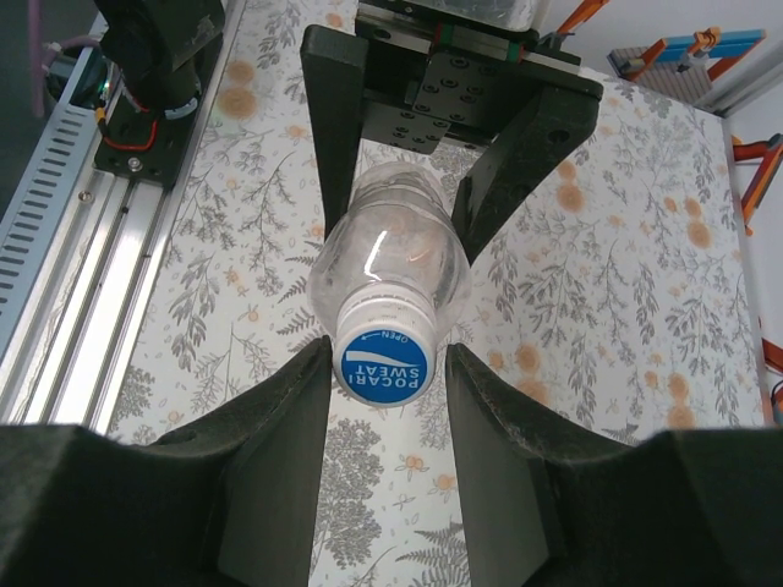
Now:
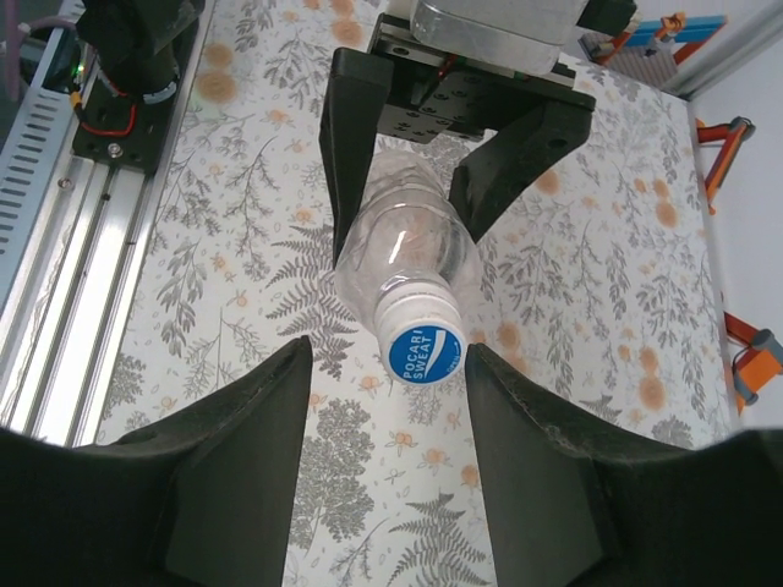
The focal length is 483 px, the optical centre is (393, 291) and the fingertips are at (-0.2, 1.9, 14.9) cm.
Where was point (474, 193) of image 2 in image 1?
[474, 202]
